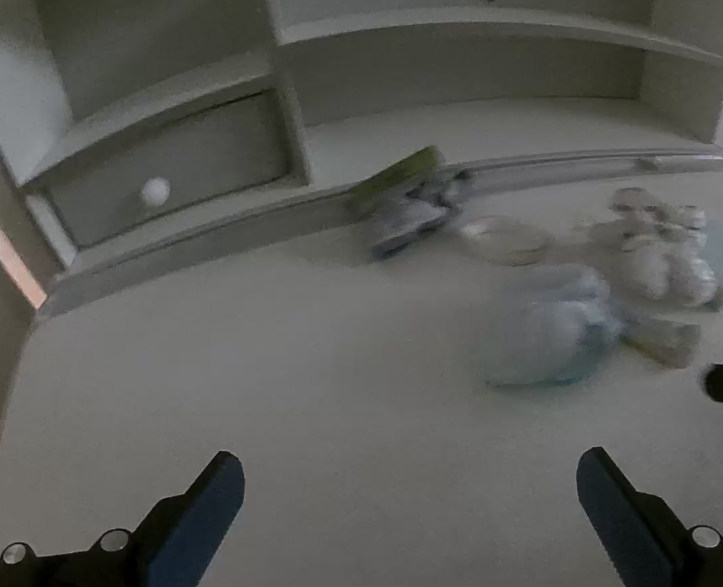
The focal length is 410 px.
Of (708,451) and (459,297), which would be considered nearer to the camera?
(708,451)

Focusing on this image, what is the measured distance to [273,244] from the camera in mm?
295

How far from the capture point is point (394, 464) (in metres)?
0.170

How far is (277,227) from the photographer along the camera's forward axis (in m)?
0.309

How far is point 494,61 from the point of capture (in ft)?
1.387

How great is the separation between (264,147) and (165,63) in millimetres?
186

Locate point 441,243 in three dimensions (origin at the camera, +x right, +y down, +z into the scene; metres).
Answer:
(0.052, -0.034, 0.268)

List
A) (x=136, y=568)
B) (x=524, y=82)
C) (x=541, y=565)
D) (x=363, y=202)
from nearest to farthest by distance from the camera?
(x=136, y=568)
(x=541, y=565)
(x=363, y=202)
(x=524, y=82)

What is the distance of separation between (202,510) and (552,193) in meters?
0.315

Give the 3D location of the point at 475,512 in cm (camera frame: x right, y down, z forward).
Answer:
(4.6, 9.0, 14.8)

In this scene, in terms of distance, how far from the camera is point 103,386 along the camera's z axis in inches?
8.95

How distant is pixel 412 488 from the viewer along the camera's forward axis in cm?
16.0

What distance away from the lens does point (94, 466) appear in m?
0.187

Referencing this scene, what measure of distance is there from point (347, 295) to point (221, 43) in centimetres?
32.7

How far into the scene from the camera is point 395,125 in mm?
418

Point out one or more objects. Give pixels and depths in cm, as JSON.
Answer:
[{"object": "crumpled pale blue wrapper", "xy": [551, 332], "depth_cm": 17.5}, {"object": "white desk", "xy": [337, 439], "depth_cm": 18.3}]

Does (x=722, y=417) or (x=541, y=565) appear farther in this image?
(x=722, y=417)

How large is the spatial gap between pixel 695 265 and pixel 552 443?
0.151m
